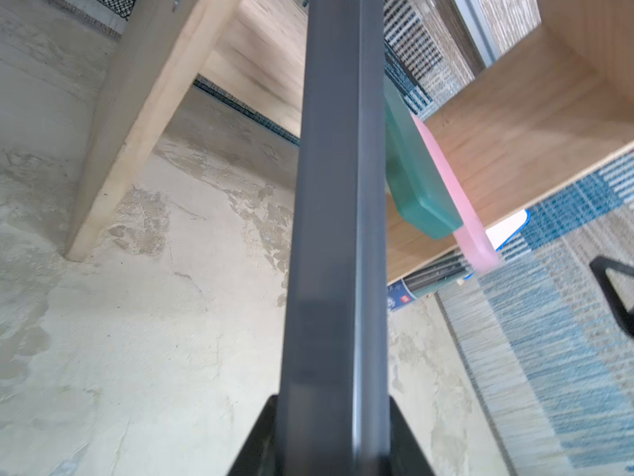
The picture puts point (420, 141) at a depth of 11.7 inches.
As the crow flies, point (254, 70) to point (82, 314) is 8.7 inches.
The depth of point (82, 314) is 9.8 inches.
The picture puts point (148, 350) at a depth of 10.5 inches.
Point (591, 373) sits 23.7 inches from the camera.
